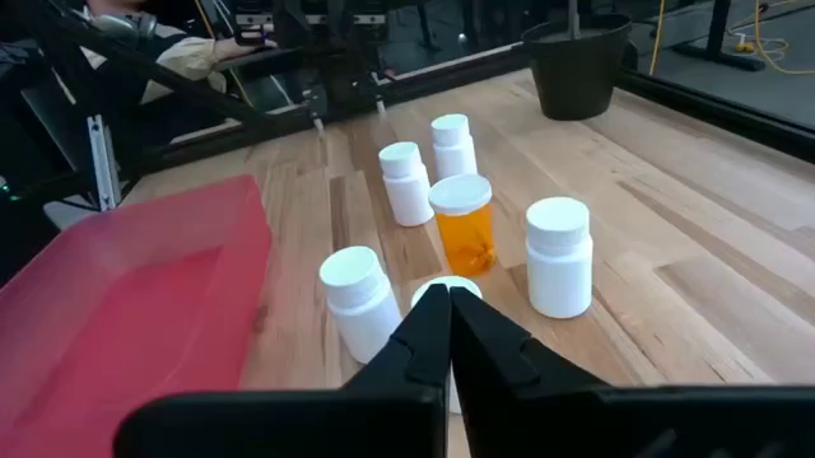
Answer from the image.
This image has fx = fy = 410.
the white bottle at pixel 558,239 aperture needed:
3.6 centimetres
object length the white bottle at pixel 558,239:
7.6 centimetres
viewer distance to the white-capped bottle at pixel 453,148:
39.6 centimetres
nearer the camera, the pill bottle at pixel 462,191 or the white bottle at pixel 558,239:
the white bottle
